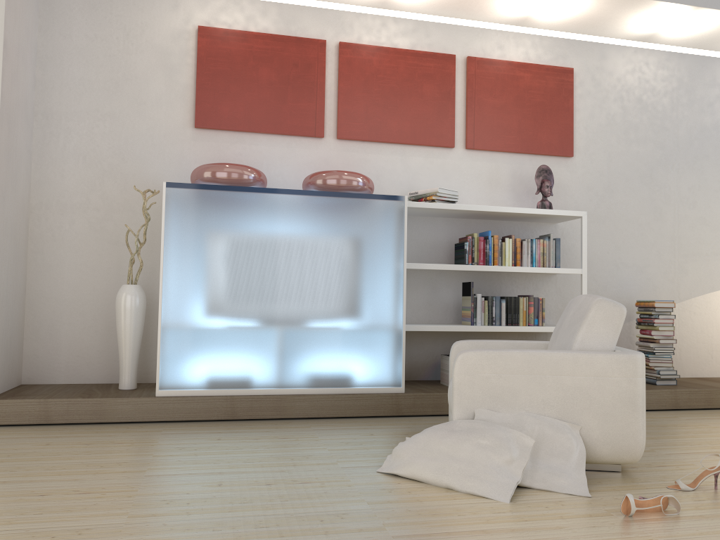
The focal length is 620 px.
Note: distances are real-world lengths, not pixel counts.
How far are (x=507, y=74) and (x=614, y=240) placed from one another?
175 centimetres

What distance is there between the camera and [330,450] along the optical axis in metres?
3.34

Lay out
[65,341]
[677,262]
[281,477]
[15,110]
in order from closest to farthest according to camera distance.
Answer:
[281,477], [15,110], [65,341], [677,262]

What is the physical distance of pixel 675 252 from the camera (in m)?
5.72

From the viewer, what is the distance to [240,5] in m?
4.93

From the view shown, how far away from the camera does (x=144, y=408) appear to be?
3.96 metres

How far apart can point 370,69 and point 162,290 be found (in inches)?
97.6

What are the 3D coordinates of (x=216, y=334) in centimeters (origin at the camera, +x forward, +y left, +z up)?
(411, 94, -42)

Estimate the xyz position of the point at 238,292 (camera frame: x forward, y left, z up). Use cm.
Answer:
(415, 81, -15)

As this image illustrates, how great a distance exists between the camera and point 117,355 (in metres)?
4.60

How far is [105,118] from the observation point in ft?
15.3

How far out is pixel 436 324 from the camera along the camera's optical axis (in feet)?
16.2

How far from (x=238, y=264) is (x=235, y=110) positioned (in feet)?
4.54

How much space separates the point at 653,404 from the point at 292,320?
285 cm

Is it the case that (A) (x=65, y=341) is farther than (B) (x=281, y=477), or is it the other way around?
(A) (x=65, y=341)

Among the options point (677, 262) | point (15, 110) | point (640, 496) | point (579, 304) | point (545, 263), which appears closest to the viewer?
point (640, 496)

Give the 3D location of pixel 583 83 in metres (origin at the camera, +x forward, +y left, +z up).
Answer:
(5.59, -2.00, 1.67)

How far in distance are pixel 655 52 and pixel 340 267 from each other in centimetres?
379

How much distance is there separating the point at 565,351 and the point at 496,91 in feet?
10.1

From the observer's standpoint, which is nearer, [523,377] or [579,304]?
[523,377]

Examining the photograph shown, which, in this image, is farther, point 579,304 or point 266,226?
point 266,226

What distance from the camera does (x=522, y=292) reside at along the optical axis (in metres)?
5.36

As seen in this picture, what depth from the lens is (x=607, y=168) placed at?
5603 millimetres
